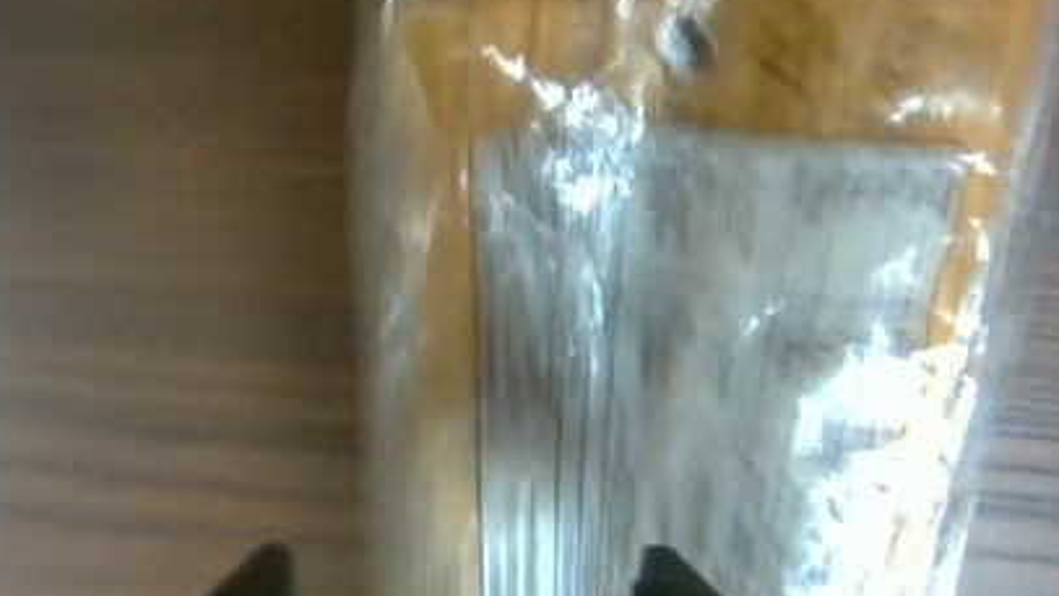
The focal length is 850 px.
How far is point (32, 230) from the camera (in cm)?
12.9
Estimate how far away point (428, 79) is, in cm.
11.4
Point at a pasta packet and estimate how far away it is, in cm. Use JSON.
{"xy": [701, 337], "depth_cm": 12.5}
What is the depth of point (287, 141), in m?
0.125
